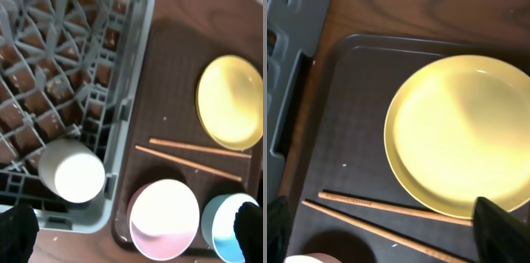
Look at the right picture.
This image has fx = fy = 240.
Measured from the camera, the yellow plate at (474,139) is 11 inches away.
The left/right gap between the gripper fingers and the yellow plate at (474,139) measures 4 inches to the right.
